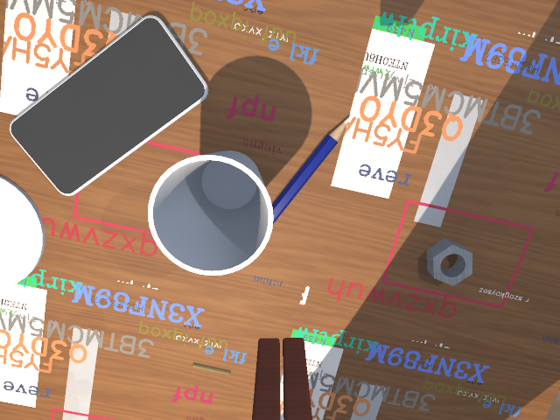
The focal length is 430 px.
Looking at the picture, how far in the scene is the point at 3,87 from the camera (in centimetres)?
33.5

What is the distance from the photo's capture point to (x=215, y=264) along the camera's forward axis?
26.7 centimetres

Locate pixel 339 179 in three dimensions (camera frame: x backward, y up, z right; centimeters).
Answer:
(-35.6, 2.5, 4.9)

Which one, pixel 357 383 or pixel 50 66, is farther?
pixel 357 383

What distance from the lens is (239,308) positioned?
0.385 m

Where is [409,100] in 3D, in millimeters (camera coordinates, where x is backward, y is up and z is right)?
(-340, 86, 102)

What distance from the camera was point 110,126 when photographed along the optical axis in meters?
0.335

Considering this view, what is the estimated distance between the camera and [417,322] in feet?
1.281

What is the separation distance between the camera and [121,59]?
323 mm

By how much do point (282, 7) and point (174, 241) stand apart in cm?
19.0

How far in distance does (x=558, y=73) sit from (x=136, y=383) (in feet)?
1.465

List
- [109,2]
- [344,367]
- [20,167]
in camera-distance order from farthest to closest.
1. [344,367]
2. [20,167]
3. [109,2]

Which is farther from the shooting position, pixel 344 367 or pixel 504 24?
pixel 344 367

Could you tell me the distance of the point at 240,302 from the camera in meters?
0.384

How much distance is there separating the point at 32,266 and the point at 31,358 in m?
0.093

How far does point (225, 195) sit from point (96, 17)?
6.45 inches

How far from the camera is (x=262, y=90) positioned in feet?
1.108
